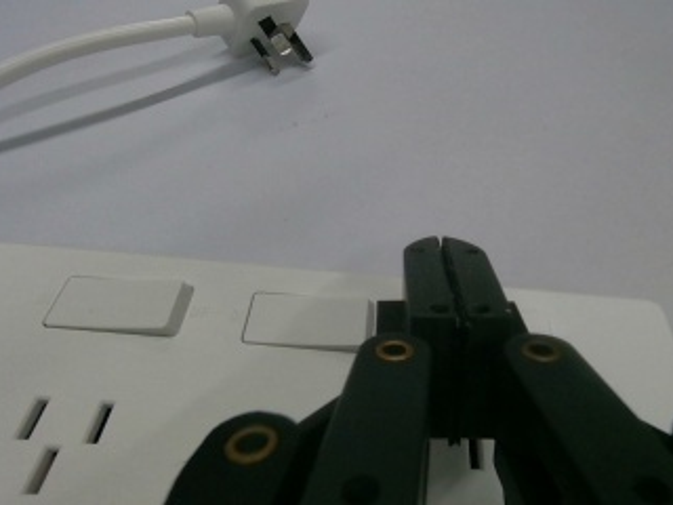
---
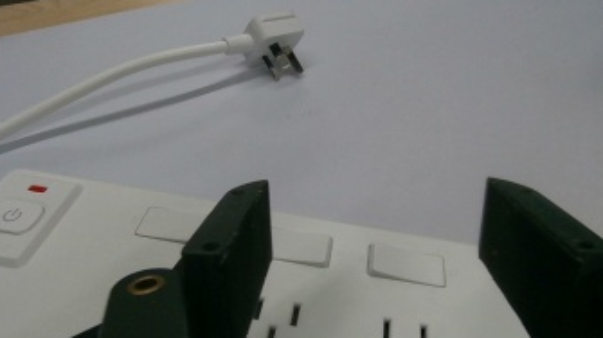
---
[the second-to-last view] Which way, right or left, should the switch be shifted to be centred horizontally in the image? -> right
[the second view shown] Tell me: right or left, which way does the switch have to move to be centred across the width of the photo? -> left
